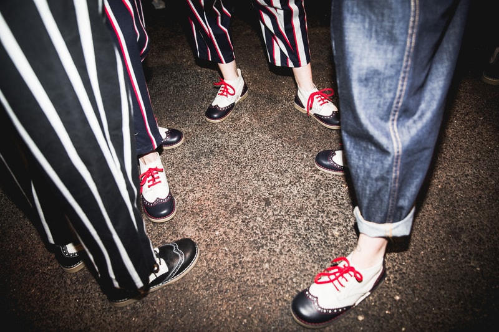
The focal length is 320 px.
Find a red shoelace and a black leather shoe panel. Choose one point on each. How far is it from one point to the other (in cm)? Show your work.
Red shoelace: pixel (338, 273), depth ≈ 69.6 cm
Black leather shoe panel: pixel (312, 311), depth ≈ 67.7 cm
Offset across the image ≈ 9.7 cm
Depth offset = 69.6 − 67.7 = 1.9 cm
Distance = √(offset across the image² + depth offset²) = √(9.7² + 1.9²) = 9.9 cm
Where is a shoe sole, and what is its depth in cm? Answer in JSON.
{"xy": [345, 311], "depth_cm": 68.6}
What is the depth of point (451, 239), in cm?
77.4
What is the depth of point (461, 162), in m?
0.935
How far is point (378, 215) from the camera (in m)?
0.561
